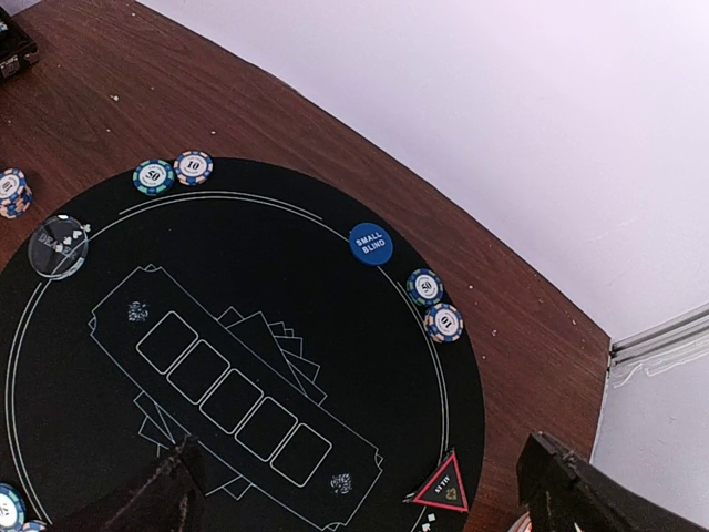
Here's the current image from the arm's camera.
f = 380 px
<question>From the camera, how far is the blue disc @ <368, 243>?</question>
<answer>The depth is 38.6 cm.</answer>
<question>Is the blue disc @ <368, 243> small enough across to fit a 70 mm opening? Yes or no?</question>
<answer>yes</answer>
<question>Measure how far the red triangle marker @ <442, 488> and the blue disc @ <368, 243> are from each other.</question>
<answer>Roughly 25.0 cm.</answer>
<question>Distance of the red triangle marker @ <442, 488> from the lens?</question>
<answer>Approximately 29.0 cm.</answer>
